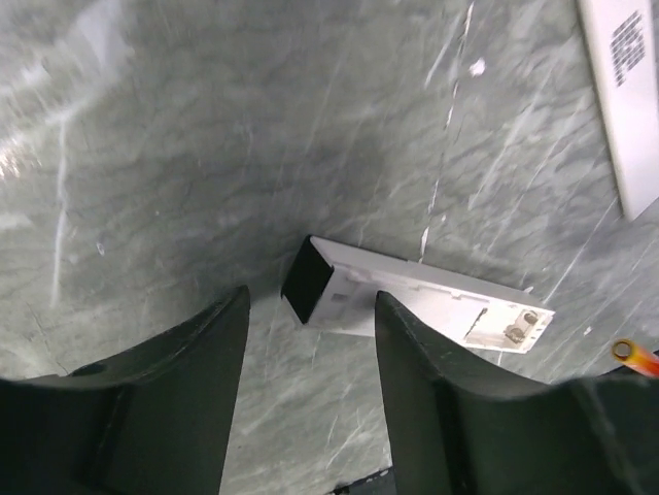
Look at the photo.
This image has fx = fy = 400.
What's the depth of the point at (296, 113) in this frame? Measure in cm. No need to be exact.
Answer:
It's 13 cm away.
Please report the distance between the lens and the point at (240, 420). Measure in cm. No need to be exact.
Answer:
Approximately 19 cm.
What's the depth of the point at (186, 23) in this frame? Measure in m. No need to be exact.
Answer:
Looks like 0.10 m.
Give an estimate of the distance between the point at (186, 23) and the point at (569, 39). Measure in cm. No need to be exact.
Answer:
It's about 14 cm.
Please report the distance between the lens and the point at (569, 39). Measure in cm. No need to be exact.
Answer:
The point at (569, 39) sits about 16 cm away.
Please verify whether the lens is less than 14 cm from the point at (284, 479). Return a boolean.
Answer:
false
